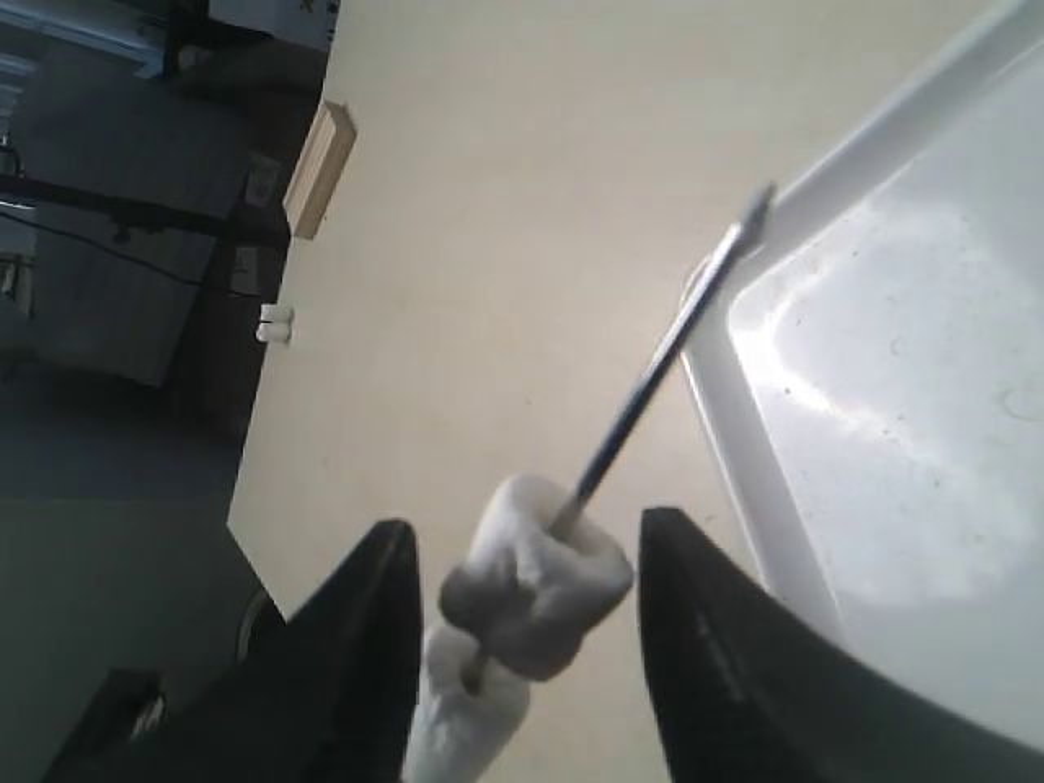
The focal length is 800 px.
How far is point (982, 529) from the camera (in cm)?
22.1
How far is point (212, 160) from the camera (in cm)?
168.6
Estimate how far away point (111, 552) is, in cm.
137.6
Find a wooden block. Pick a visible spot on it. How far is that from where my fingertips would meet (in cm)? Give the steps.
Where the fingertips would meet: at (530, 582), depth ≈ 12.0 cm
Wooden block: at (331, 137), depth ≈ 67.7 cm
Forward = object depth − fingertip depth = 67.7 − 12.0 = 55.7 cm
Right of the fingertips ≈ -15.9 cm
Down from the fingertips ≈ -21.7 cm
Total distance = √(forward² + right² + down²) = √(55.7² + (-15.9)² + (-21.7)²) = 61.9 cm
